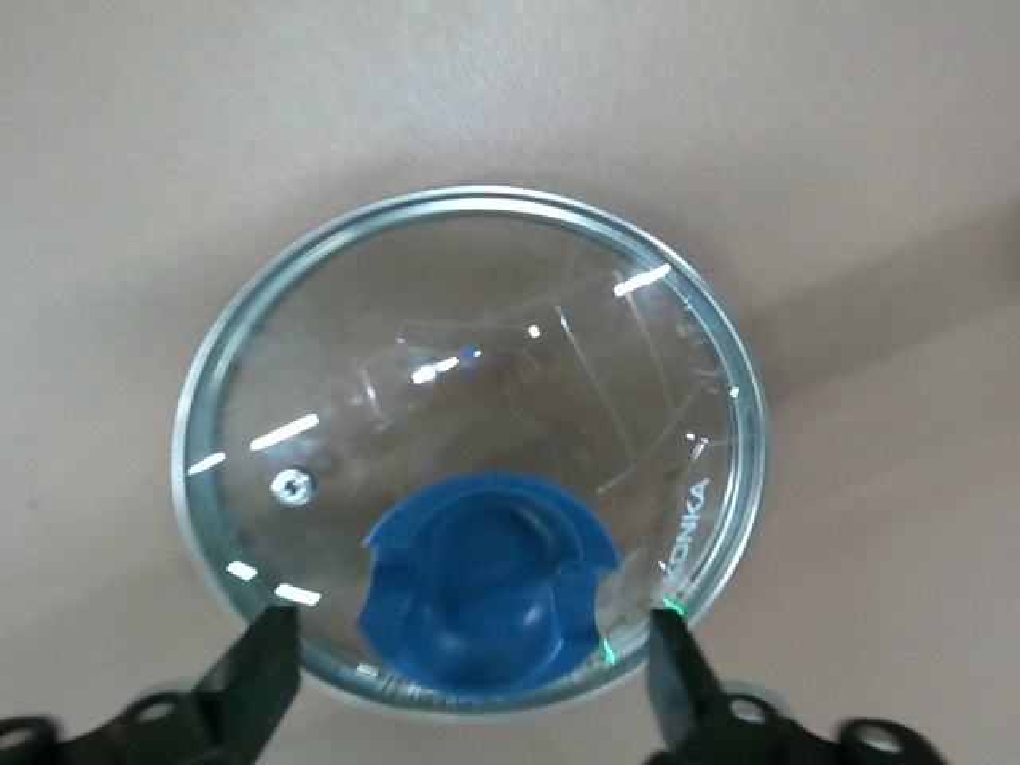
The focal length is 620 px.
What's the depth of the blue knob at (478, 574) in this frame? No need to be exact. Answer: It's 13 centimeters away.
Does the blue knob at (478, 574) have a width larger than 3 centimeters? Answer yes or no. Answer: yes
